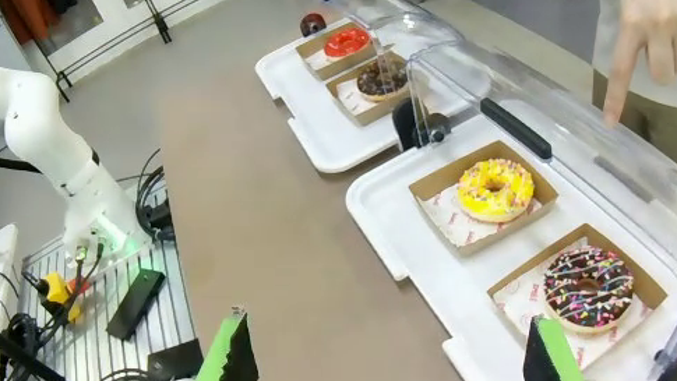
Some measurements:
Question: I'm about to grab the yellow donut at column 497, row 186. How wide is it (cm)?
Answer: 9.2 cm.

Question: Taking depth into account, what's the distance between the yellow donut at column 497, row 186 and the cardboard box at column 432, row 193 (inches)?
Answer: 3.4 in.

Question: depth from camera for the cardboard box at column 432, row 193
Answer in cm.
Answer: 65.6 cm.

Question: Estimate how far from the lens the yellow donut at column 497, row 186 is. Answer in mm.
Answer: 618 mm.

